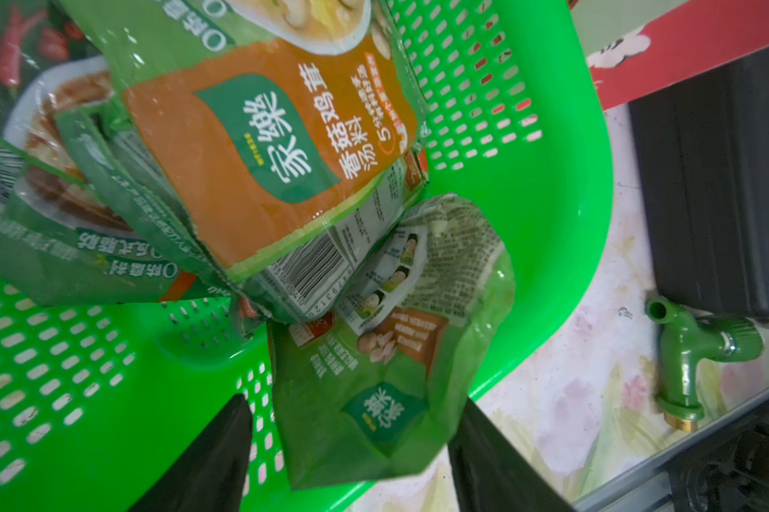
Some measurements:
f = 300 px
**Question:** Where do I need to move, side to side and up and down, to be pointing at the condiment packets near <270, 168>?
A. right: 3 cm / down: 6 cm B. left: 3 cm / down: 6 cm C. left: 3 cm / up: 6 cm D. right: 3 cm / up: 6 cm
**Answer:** C.

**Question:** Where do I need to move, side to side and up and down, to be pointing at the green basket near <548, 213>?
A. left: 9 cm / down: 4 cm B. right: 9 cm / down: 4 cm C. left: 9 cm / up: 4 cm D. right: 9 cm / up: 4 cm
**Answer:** D.

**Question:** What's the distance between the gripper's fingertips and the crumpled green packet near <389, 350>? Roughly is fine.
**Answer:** 2 cm.

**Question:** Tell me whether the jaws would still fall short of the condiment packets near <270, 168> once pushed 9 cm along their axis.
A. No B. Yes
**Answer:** A.

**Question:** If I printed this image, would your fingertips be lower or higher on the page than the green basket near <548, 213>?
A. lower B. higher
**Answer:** A.

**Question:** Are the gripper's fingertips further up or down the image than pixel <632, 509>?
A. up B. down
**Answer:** A.

